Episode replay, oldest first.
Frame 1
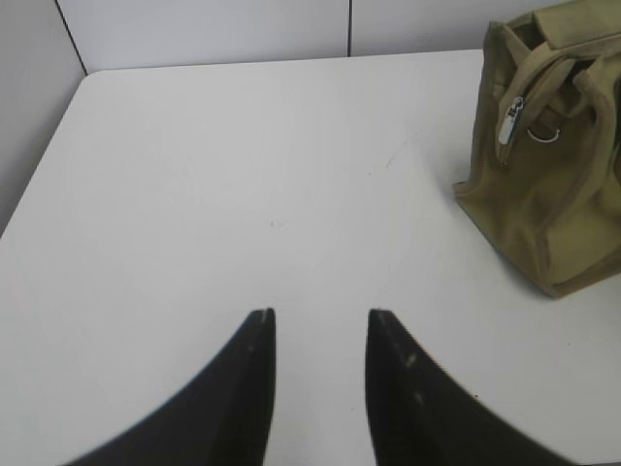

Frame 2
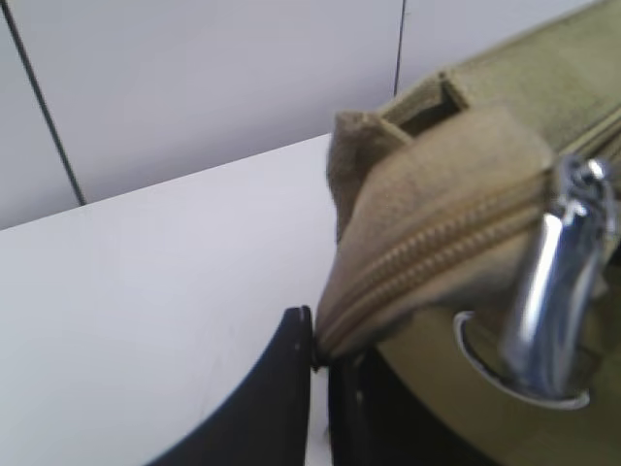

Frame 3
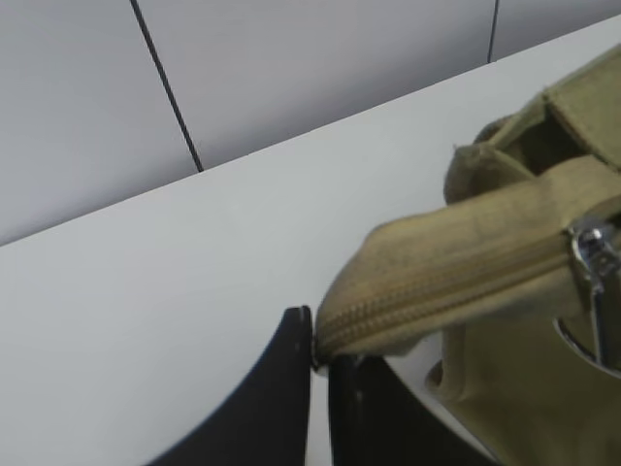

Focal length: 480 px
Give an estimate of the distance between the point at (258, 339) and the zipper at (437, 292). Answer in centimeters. approximately 25.4 centimetres
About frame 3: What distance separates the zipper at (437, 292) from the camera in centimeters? approximately 9.3 centimetres
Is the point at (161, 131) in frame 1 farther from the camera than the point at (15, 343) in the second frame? yes
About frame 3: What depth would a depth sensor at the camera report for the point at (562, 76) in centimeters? approximately 49.2 centimetres
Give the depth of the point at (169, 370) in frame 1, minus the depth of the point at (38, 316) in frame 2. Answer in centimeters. 5.7 centimetres
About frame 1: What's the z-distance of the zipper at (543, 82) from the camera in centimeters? approximately 33.8 centimetres
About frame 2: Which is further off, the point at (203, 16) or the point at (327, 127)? the point at (327, 127)
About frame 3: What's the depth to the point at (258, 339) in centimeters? approximately 32.9 centimetres
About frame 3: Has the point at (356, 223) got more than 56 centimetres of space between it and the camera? no
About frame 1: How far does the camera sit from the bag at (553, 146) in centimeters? approximately 36.6 centimetres
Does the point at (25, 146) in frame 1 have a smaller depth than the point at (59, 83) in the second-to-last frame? no
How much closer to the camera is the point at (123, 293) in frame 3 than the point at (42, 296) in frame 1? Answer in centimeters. 5.7 centimetres
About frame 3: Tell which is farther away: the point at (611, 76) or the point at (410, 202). the point at (410, 202)
